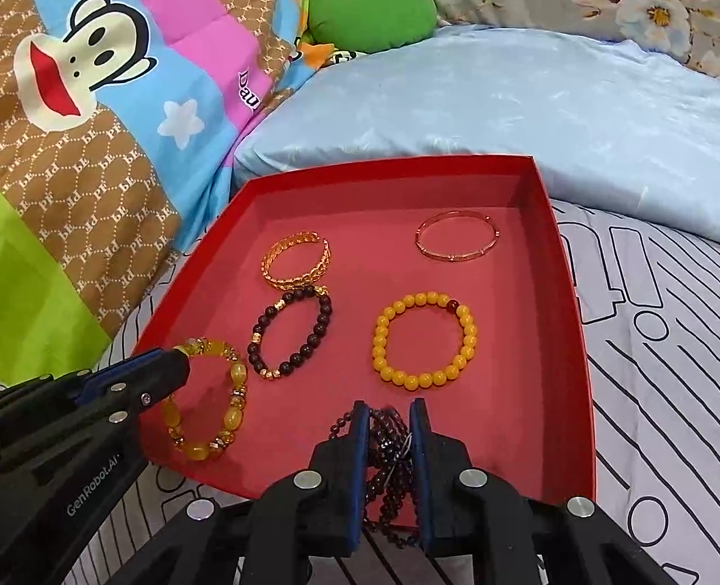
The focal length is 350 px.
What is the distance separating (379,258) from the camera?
0.829ft

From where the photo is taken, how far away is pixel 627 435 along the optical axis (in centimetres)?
12.5

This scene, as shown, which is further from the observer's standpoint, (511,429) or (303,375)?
(303,375)

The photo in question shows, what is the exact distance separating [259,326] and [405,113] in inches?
10.90

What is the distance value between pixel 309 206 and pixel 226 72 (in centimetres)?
26.9

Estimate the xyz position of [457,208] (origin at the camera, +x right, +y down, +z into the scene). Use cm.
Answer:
(7.7, -6.9, 27.0)

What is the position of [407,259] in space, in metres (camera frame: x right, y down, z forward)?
(0.033, -0.023, 0.244)

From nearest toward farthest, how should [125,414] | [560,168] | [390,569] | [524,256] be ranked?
[125,414], [390,569], [524,256], [560,168]

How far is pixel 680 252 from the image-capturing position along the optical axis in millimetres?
186

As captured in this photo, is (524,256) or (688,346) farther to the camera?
(524,256)

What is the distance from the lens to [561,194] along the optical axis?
24.8 cm

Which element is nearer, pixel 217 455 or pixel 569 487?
pixel 569 487

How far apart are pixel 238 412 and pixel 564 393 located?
0.175 m

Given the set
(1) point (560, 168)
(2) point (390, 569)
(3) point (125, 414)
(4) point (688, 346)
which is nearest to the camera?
(3) point (125, 414)

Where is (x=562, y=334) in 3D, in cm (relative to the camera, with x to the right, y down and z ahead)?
(9.5, 1.8, 14.5)

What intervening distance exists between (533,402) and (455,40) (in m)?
0.849

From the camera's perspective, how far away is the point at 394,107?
0.373 m

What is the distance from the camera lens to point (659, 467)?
10.7 centimetres

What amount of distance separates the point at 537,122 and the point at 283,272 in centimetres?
28.7

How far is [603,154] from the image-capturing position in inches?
9.49

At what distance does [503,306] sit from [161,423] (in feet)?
0.762

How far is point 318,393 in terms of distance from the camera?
0.620ft

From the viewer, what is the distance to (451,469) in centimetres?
7.5
